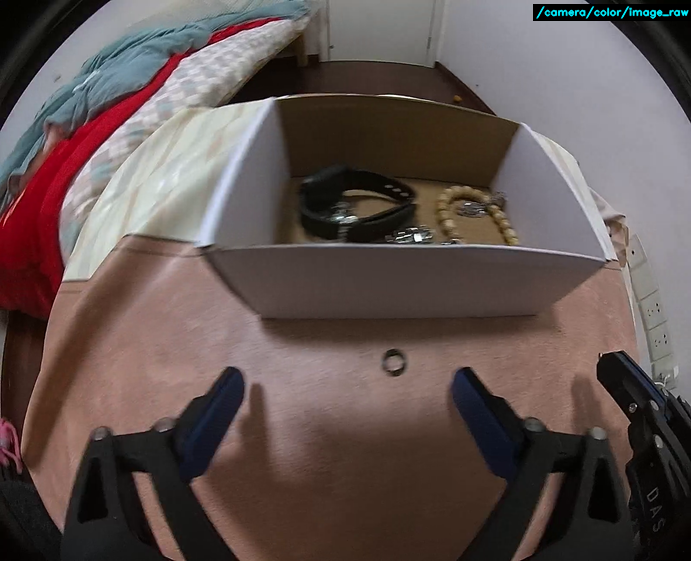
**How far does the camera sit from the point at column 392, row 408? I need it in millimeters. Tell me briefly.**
Around 122 millimetres.

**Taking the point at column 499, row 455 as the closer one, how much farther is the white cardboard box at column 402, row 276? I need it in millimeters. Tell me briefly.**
Around 32 millimetres deeper.

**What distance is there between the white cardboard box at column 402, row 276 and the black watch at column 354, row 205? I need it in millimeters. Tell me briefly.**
roughly 97 millimetres

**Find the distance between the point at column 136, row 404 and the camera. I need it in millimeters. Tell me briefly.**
114 millimetres, roughly.

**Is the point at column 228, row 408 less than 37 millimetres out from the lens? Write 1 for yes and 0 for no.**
0

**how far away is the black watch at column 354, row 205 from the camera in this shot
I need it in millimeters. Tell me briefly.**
Roughly 175 millimetres from the viewpoint.

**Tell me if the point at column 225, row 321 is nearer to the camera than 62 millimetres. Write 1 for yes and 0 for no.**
0

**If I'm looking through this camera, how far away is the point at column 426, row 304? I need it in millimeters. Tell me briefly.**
Depth: 122 millimetres.

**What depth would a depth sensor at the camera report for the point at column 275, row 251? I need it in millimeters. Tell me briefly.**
Estimated at 79 millimetres.

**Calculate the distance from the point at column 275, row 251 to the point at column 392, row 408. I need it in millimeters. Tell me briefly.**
94 millimetres or so.

